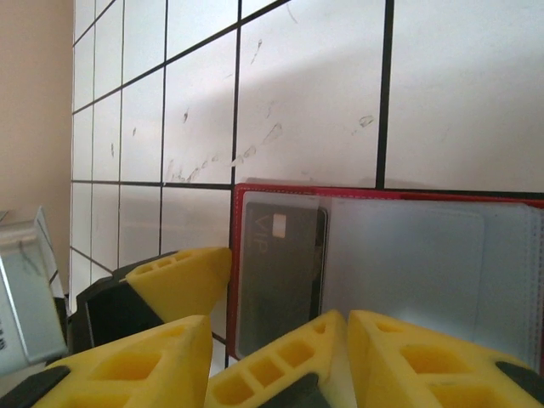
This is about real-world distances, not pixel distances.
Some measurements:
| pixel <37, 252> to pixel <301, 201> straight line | 10 cm |
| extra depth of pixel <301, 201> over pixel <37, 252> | 6 cm |
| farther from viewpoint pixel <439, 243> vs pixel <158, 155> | pixel <158, 155> |
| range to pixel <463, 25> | 11 cm |
